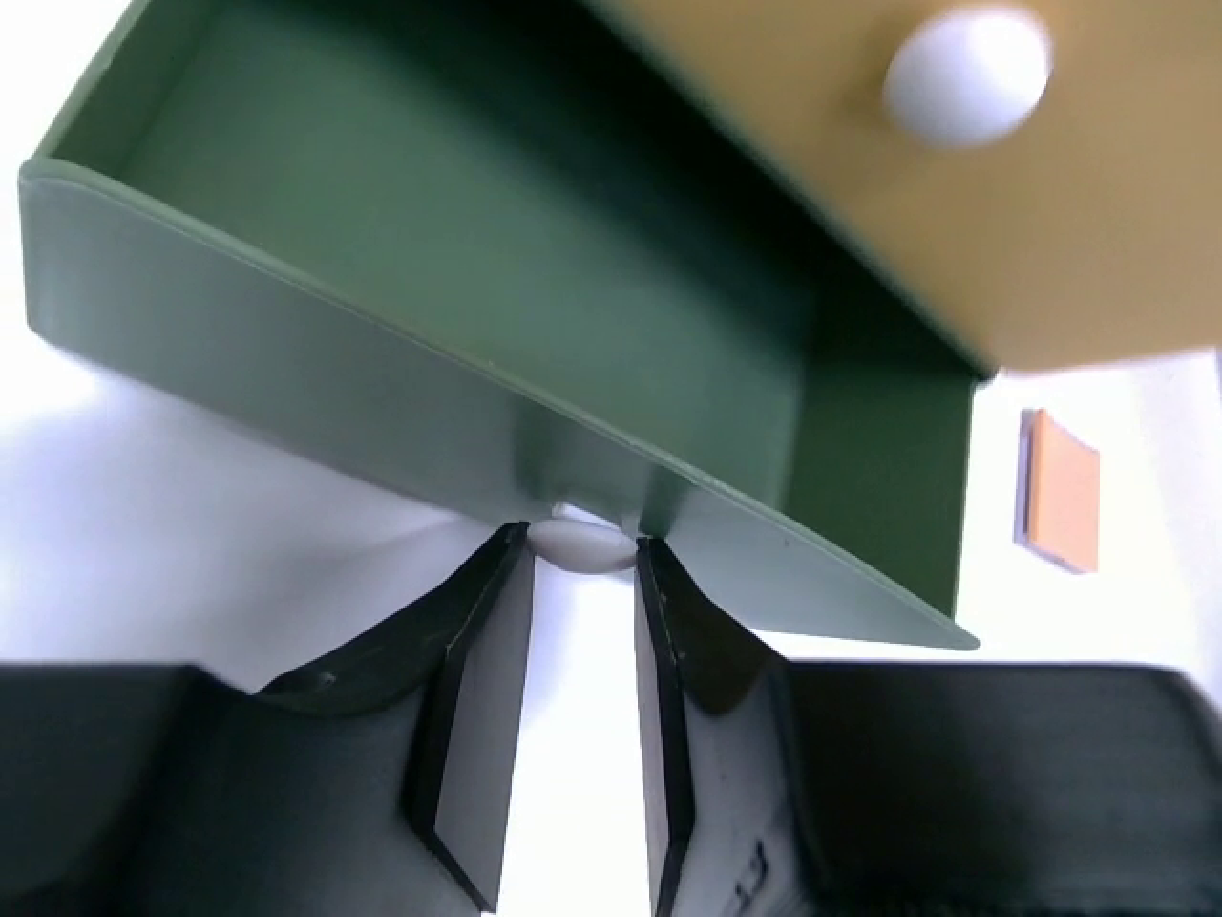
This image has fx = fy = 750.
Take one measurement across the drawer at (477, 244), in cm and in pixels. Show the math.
True size ~ 19.1 cm
Edge pixels: (75, 92), (967, 429)
Apparent size = sqrt((967 - 75)**2 + (429 - 92)**2) = 954 px
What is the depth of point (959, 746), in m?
0.032
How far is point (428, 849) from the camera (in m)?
0.064
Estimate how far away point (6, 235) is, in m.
0.129
